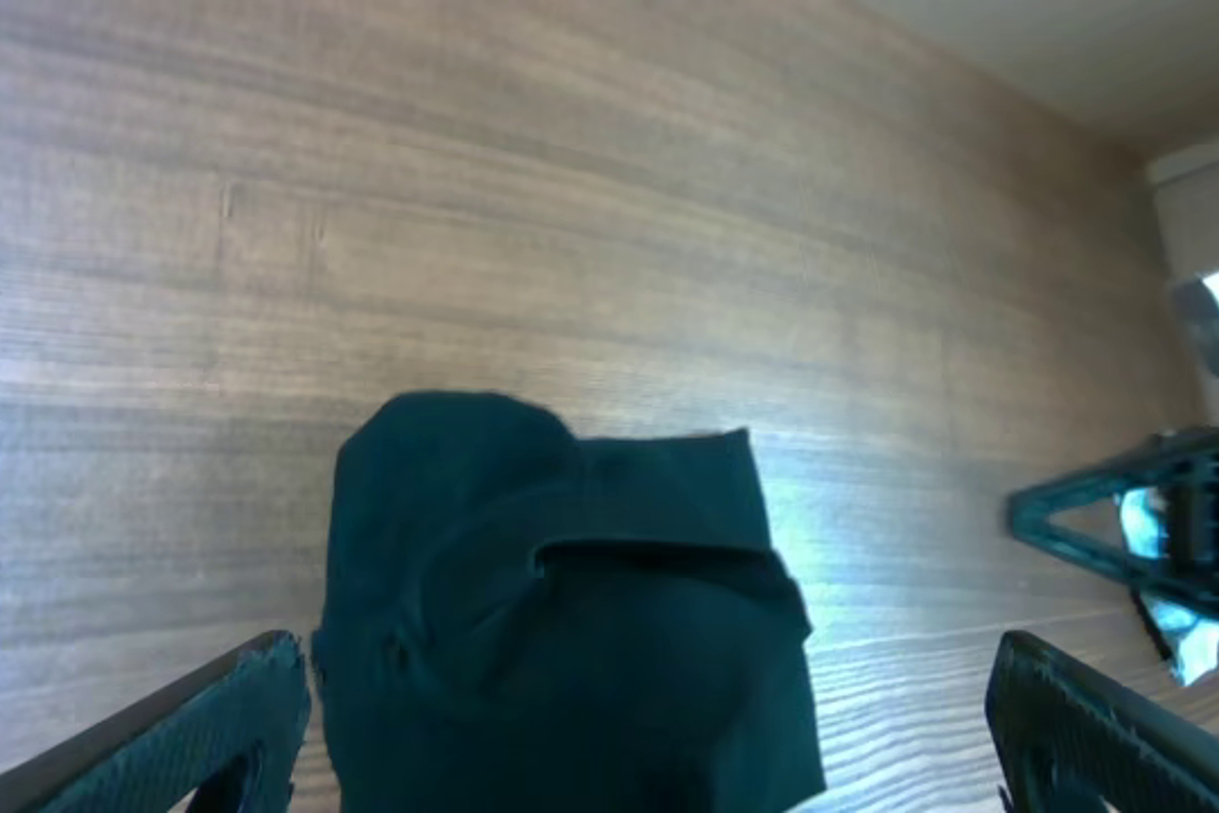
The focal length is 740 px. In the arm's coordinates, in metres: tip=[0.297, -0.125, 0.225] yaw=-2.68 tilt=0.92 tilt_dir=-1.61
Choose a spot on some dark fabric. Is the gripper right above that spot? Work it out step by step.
Dark fabric: at (565, 631)
Spot straight below the gripper: (333, 650)
Offset right in the image ≈ 0.088 m
Offset up in the image ≈ 0.009 m
Image right, in the arm's axes = (cos(yaw), sin(yaw)) = (cos(-2.68), sin(-2.68)) = (-0.895, -0.445)
Image up, in the arm's axes = (-sin(yaw), cos(yaw)) = (0.445, -0.895)
Move = offset right × image right + offset up × image up = 0.088 × (-0.895, -0.445) + 0.009 × (0.445, -0.895) = (-0.075, -0.047) m
Goal = tip + move = (0.297, -0.125) + (-0.075, -0.047) = (0.222, -0.172) m
Distance to move = √((-0.075)² + (-0.047)²) = 0.089 m
Lined up (within 0.02 m)? 0.089 ≥ 0.02, so no
